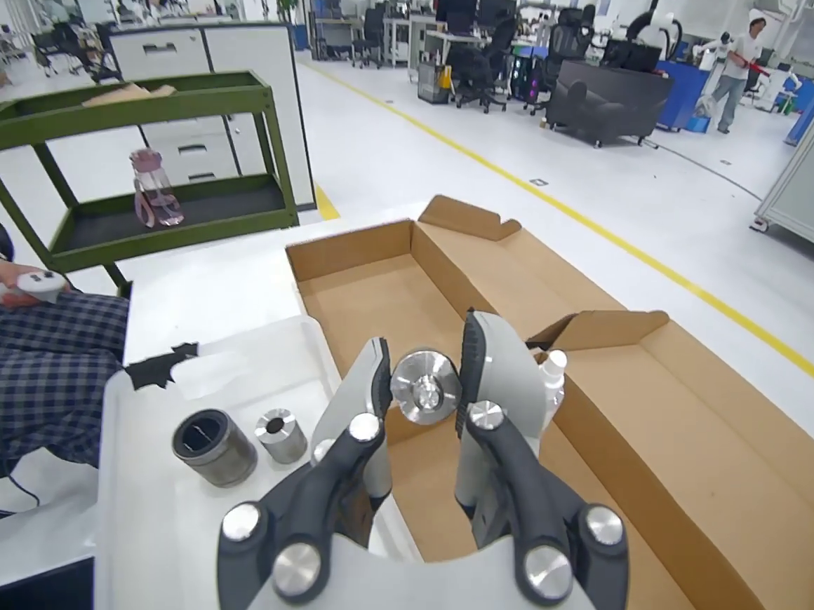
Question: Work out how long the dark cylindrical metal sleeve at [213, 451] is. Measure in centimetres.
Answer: 8.4 centimetres

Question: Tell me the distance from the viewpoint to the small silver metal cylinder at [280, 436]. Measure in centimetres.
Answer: 32.3 centimetres

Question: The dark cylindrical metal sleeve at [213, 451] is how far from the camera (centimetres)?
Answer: 29.2 centimetres

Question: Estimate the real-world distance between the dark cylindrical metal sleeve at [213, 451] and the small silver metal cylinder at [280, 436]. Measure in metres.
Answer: 0.055 metres

